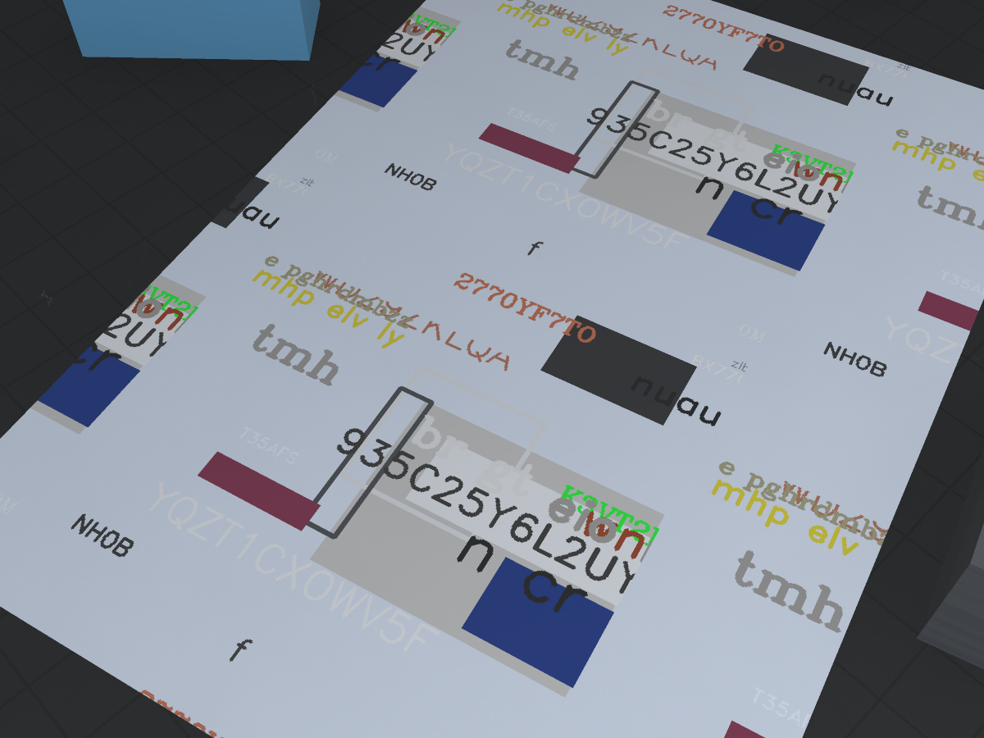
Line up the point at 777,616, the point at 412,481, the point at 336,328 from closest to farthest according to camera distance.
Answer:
the point at 777,616
the point at 412,481
the point at 336,328

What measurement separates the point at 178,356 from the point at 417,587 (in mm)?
97

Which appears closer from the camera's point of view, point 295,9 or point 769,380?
point 769,380

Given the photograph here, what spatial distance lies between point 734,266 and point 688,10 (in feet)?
0.392

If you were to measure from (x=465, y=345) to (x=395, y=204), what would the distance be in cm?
5.8

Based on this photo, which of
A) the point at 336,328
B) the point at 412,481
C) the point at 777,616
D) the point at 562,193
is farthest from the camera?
the point at 562,193

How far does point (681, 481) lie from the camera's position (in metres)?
0.295

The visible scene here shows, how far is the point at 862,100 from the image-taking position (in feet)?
1.247

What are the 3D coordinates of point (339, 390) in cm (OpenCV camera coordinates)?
(-4.1, 0.6, 31.2)

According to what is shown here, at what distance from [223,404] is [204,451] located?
1.5cm

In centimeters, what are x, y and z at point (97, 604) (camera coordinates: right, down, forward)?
(-9.4, 5.6, 27.5)

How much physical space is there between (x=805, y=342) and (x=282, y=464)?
146 mm

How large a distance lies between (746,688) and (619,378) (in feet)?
0.294

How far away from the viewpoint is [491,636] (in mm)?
270

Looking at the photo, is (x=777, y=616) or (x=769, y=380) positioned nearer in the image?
(x=777, y=616)

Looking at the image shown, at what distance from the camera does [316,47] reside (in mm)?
397

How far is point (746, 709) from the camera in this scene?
260mm

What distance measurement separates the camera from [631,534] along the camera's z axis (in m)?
0.286

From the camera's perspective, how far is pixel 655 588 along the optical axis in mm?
278

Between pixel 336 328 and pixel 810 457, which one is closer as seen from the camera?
pixel 810 457

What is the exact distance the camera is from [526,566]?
281 millimetres

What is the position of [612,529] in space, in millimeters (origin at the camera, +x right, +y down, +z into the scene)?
(30, 40, 287)

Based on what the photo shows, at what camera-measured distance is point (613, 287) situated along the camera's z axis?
1.093 ft
